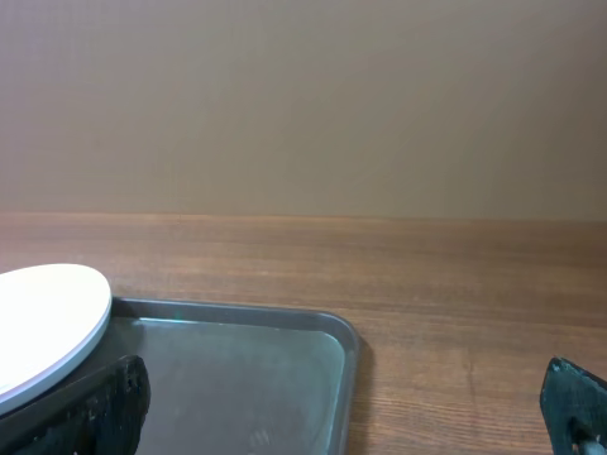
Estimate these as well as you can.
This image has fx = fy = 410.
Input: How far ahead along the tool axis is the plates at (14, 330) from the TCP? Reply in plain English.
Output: Approximately 23 cm.
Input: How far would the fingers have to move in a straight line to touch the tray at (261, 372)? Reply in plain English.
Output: approx 28 cm
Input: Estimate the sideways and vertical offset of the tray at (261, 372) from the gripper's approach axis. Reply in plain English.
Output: Move 7 cm to the left and 19 cm down.
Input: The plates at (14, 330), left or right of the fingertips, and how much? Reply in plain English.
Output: Best guess: 31 cm to the left.
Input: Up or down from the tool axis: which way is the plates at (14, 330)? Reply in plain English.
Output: The gripper should go down.
